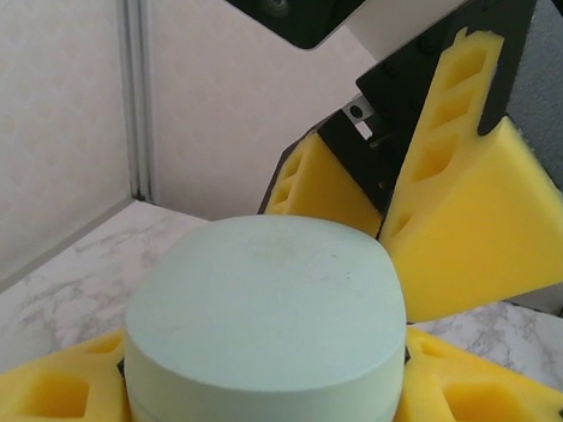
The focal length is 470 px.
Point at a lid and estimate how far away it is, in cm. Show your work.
Pixel: (264, 347)
Edges: (126, 334), (405, 334)
Size in pixels = 405 - 126 = 279 px
Real size ≈ 4.0 cm
Distance = focal length · real size / size in pixels = 470 · 4.0 / 279 = 6.7 cm
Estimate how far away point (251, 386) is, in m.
0.06
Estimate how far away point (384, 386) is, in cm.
6.5
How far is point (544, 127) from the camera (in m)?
0.09
